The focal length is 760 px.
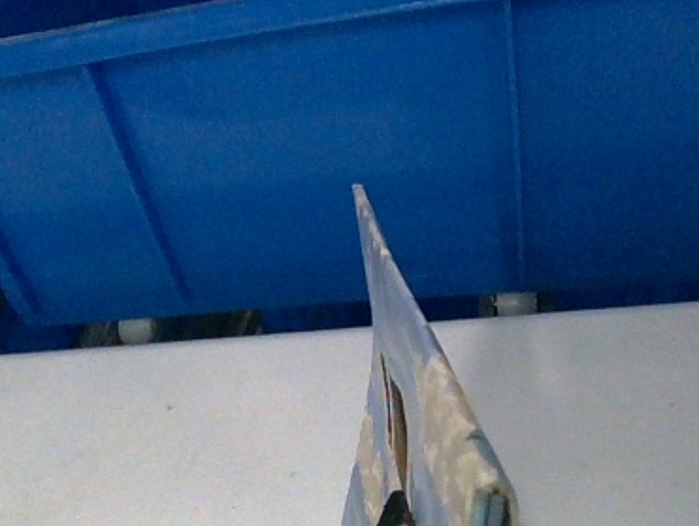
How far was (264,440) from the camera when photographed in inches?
12.00

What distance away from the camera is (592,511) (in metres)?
0.251

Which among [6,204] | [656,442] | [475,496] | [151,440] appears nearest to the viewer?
[475,496]

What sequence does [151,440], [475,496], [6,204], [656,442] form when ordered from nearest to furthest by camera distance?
1. [475,496]
2. [656,442]
3. [151,440]
4. [6,204]

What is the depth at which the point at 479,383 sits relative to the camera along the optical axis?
0.981ft

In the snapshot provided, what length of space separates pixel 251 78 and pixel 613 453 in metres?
0.219

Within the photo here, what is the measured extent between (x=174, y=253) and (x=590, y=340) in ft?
0.736

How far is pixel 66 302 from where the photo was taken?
1.472ft

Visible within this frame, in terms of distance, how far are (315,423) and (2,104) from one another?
0.221 meters

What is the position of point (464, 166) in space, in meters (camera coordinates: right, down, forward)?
(0.052, -0.043, 0.355)

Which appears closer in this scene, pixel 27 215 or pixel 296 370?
pixel 296 370

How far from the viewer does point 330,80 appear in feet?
1.120

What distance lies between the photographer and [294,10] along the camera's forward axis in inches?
12.48

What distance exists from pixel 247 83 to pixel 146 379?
141 millimetres

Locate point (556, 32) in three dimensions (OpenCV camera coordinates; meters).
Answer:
(0.082, -0.091, 0.315)

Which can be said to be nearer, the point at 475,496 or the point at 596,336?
the point at 475,496

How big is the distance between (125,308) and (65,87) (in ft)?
0.438

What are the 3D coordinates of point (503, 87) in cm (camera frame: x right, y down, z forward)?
(6.5, -7.3, 33.0)

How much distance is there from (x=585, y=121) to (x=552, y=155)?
20mm

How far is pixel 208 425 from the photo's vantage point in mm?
318

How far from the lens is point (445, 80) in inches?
13.10

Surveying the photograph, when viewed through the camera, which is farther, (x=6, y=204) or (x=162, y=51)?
(x=6, y=204)

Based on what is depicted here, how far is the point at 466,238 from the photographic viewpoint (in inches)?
14.82
